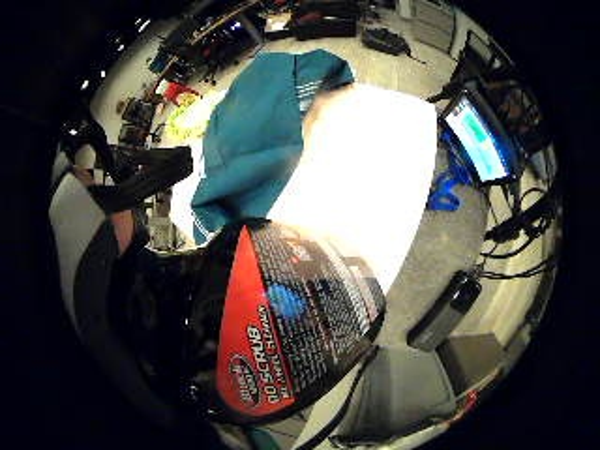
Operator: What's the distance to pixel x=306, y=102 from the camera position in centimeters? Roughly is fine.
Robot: 17
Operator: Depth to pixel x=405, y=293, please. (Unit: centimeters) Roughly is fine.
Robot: 17
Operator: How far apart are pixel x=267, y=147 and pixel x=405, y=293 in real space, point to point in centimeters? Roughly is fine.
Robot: 31
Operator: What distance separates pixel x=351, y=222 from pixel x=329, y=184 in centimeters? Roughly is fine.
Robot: 6
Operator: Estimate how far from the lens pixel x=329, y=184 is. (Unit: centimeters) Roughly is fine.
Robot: 20
